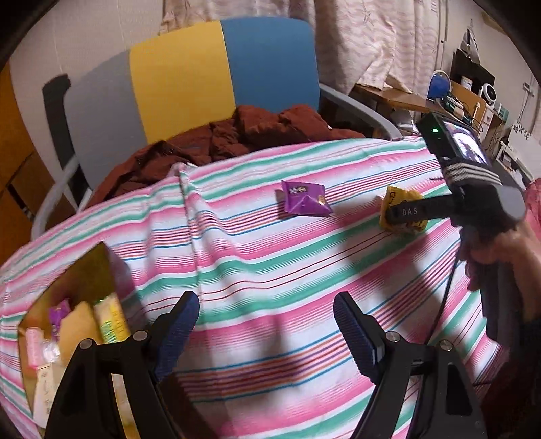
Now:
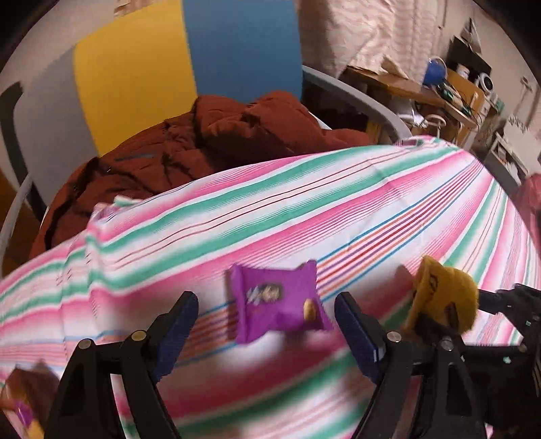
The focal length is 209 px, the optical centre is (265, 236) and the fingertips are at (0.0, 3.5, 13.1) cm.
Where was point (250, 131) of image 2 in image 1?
[285, 128]
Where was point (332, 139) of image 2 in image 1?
[336, 134]
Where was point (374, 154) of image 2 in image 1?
[363, 143]
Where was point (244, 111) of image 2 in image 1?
[280, 115]
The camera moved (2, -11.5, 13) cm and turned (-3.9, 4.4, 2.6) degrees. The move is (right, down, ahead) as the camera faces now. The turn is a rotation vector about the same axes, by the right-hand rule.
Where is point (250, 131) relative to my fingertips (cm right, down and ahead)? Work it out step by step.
Same point in image 1: (285, 128)
Lens distortion: too large to triangulate
Estimated depth ≈ 25.0 cm
Right of the camera ≈ -2.0 cm
Down from the camera ≈ -13.9 cm
From the fingertips = (right, down, depth) − fingertips = (-2.0, -13.9, 25.0) − (0.0, 3.5, 13.1) = (-2.0, -17.4, 11.9) cm
Is that point where the fingertips would close? no
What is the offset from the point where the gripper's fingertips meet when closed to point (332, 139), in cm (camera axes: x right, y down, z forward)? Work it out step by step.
Same point in image 1: (336, 134)
Lens distortion: too large to triangulate
Estimated depth ≈ 23.8 cm
Right of the camera ≈ 8.6 cm
Down from the camera ≈ -12.5 cm
From the fingertips = (right, down, depth) − fingertips = (8.6, -12.5, 23.8) − (0.0, 3.5, 13.1) = (8.6, -16.0, 10.7) cm
Is that point where the fingertips would close? no
